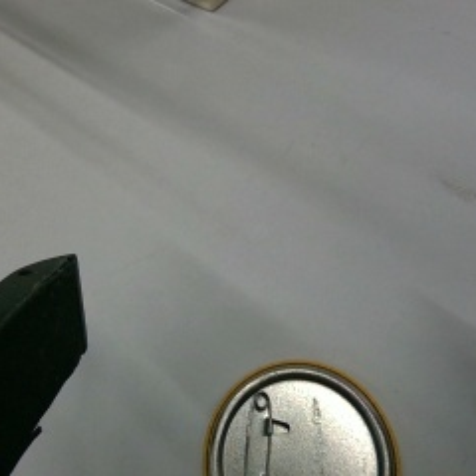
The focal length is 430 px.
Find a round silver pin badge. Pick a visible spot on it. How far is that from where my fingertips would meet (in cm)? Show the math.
Where the fingertips would meet: at (285, 262), depth ≈ 11.2 cm
Round silver pin badge: at (302, 421), depth ≈ 10.1 cm
Ahead = object depth − fingertip depth = 10.1 − 11.2 = -1.1 cm
Right of the fingertips ≈ 0.3 cm
Down from the fingertips ≈ 3.7 cm
Total distance = √(ahead² + right² + down²) = √((-1.1)² + 0.3² + 3.7²) = 3.9 cm
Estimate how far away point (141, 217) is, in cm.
13.6
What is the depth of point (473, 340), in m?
0.108
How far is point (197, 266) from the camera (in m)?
0.126
